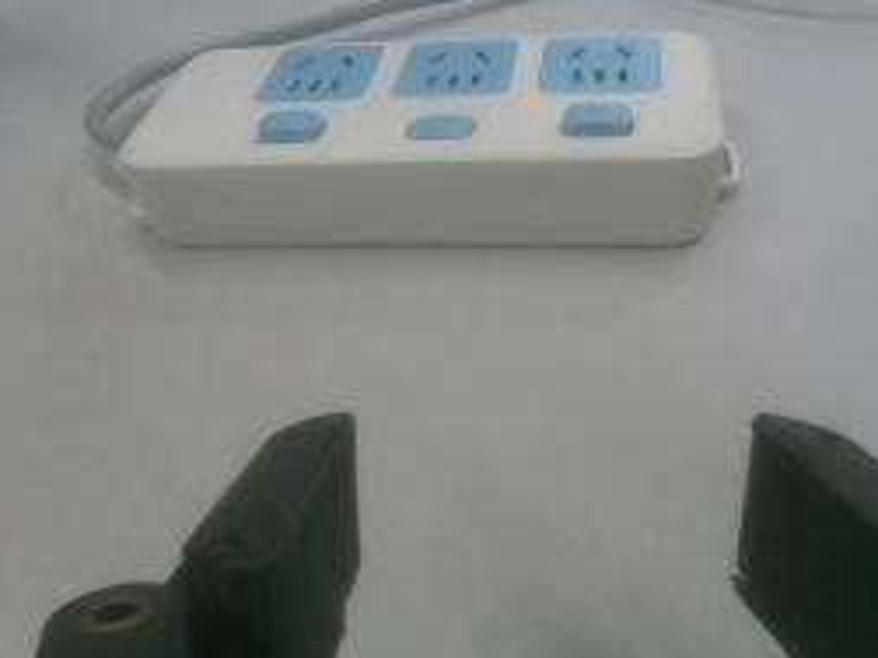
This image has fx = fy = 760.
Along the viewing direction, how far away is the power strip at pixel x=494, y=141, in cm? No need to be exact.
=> Approx. 20 cm.
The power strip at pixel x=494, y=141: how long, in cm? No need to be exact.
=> Approx. 16 cm.
